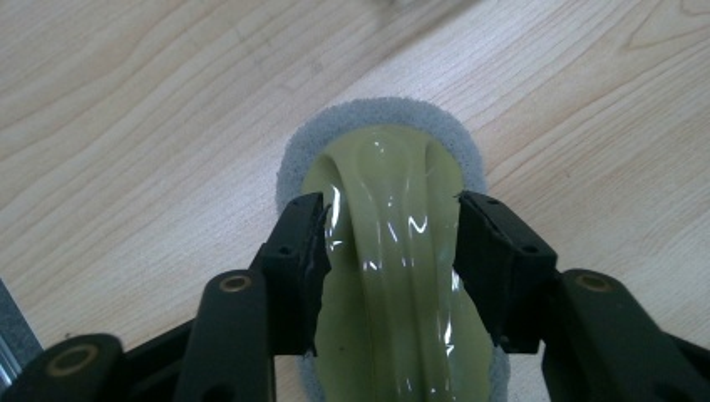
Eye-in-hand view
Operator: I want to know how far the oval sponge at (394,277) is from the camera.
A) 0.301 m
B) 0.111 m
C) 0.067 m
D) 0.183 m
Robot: B)
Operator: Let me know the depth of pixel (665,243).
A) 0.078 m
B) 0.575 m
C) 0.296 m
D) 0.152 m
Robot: D)
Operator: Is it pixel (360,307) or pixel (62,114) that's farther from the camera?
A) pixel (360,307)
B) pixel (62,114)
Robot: B)
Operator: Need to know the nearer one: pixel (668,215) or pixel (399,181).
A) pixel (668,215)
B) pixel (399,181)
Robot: B)
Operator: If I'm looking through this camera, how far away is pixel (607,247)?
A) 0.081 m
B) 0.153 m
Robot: B)
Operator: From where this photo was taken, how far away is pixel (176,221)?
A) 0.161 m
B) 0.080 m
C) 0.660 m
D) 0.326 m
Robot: A)
